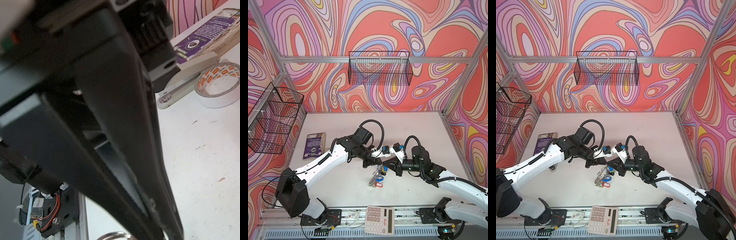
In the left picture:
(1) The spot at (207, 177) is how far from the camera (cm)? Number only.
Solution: 29.5
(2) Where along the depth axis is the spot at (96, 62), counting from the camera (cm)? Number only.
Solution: 7.6
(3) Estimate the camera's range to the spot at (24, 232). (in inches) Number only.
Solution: 17.3
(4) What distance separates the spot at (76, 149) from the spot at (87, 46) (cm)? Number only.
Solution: 3.3
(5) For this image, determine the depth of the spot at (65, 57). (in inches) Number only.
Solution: 3.1
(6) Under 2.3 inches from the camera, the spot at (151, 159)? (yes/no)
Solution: No
